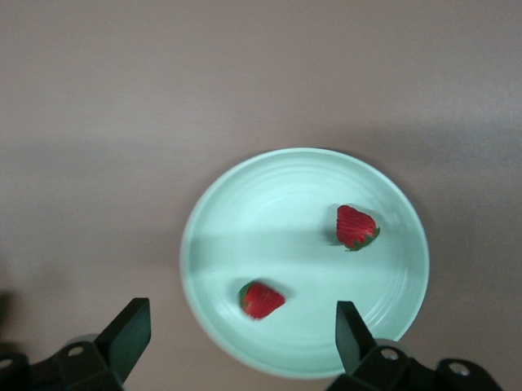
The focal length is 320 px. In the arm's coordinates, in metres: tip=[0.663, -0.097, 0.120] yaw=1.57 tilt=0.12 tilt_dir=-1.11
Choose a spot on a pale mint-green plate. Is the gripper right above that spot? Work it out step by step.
Pale mint-green plate: pixel (262, 224)
Going straight down, the gripper lands at: (265, 251)
Offset right in the image ≈ -0.003 m
Offset up in the image ≈ 0.024 m
Image right, in the arm's axes = (cos(yaw), sin(yaw)) = (cos(1.57), sin(1.57)) = (0.001, 1.000)
Image up, in the arm's axes = (-sin(yaw), cos(yaw)) = (-1.000, 0.001)
Move = offset right · image right + offset up · image up = -0.003 · (0.001, 1.000) + 0.024 · (-1.000, 0.001) = (-0.024, -0.003) m
Target = tip + move = (0.663, -0.097) + (-0.024, -0.003) = (0.639, -0.100) m
Length of the move = √((-0.024)² + (-0.003)²) = 0.024 m
Lined up (within 0.02 m)? 0.024 ≥ 0.02, so no
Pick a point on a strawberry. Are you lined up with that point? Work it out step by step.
Strawberry: pixel (357, 230)
Going straight down, the gripper lands at: (265, 251)
Offset right in the image ≈ 0.074 m
Offset up in the image ≈ 0.024 m
Image right, in the arm's axes = (cos(yaw), sin(yaw)) = (cos(1.57), sin(1.57)) = (0.001, 1.000)
Image up, in the arm's axes = (-sin(yaw), cos(yaw)) = (-1.000, 0.001)
Move = offset right · image right + offset up · image up = 0.074 · (0.001, 1.000) + 0.024 · (-1.000, 0.001) = (-0.024, 0.074) m
Target = tip + move = (0.663, -0.097) + (-0.024, 0.074) = (0.639, -0.023) m
Length of the move = √((-0.024)² + 0.074²) = 0.078 m
Lined up (within 0.02 m)? 0.078 ≥ 0.02, so no
